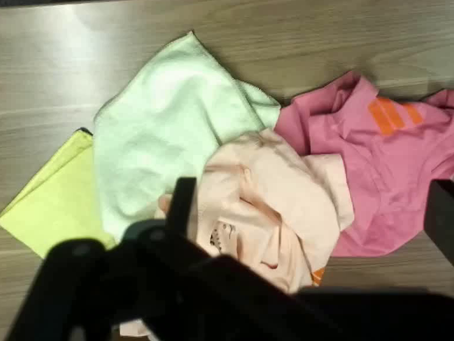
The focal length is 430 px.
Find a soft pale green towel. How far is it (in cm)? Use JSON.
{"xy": [185, 109], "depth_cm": 45.7}
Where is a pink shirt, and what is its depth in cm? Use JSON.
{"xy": [405, 144], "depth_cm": 49.4}
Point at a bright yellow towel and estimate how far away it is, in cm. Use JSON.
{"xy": [50, 215], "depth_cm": 50.2}
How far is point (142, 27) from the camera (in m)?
0.451
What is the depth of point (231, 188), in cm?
45.2
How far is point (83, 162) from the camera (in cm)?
48.6
